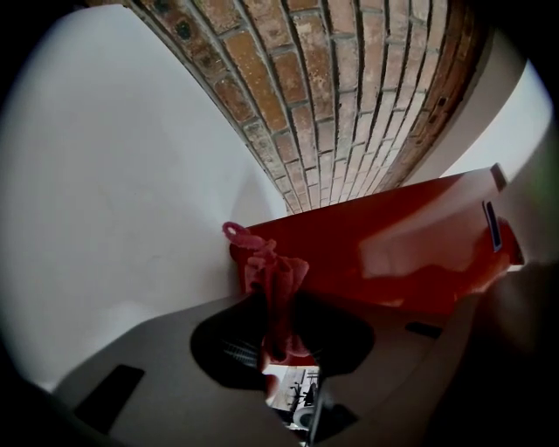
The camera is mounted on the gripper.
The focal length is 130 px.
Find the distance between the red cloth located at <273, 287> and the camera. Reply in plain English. The red cloth located at <273, 287> has a depth from the camera of 90 mm.
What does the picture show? A fisheye view shows a gripper with a crumpled red cloth near a glossy red surface, with white walls and a brick section behind.
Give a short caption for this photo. A gripper with a red cloth beside a shiny red surface and a brick wall.
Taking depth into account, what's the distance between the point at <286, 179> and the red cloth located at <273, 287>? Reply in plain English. Between the point at <286, 179> and the red cloth located at <273, 287>, the distance is 467 mm.
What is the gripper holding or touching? It appears to be holding a crumpled red cloth with a small loop.
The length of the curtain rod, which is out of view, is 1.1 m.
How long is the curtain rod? 1.1 m
